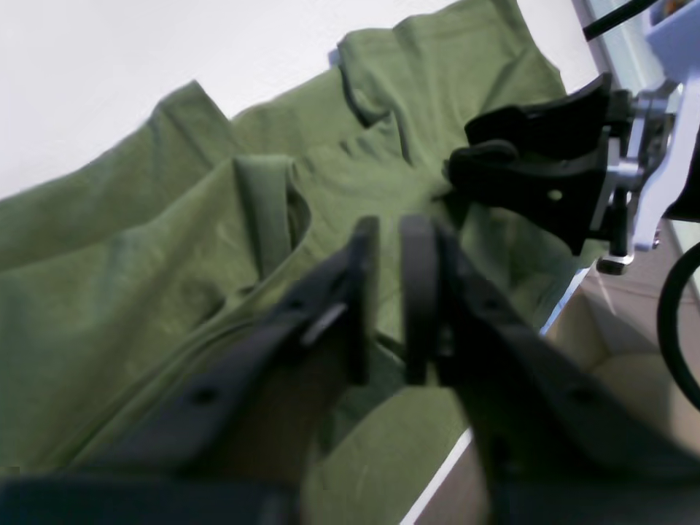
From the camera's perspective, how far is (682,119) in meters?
0.16

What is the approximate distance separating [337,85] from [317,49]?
0.069 ft

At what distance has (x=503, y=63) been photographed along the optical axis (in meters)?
0.29

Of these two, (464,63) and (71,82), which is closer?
(71,82)

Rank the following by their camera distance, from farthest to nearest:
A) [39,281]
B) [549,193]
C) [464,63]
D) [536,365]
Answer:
[464,63], [549,193], [39,281], [536,365]

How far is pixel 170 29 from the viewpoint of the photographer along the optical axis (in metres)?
0.18

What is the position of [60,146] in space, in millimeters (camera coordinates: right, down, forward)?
(-102, -41, 155)

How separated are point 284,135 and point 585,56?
0.35m

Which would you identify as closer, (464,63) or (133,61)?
(133,61)

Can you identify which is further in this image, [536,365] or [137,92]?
[137,92]

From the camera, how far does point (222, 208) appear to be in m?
0.18

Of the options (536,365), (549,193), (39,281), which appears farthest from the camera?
(549,193)

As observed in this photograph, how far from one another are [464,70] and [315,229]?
0.548 feet

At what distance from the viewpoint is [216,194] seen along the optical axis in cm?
17.4

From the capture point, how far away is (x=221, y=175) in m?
0.18

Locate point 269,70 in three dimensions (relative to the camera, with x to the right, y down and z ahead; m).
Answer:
(-0.038, -0.093, 0.200)

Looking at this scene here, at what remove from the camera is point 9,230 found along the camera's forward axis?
0.14m

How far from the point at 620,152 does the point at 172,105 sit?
199 mm

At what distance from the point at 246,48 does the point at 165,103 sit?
0.05 meters

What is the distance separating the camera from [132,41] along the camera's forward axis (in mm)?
171

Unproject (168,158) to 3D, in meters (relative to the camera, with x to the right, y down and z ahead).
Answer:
(-0.072, -0.042, 0.170)

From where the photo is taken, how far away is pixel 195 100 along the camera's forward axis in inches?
6.96

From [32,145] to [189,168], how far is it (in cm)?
4.9
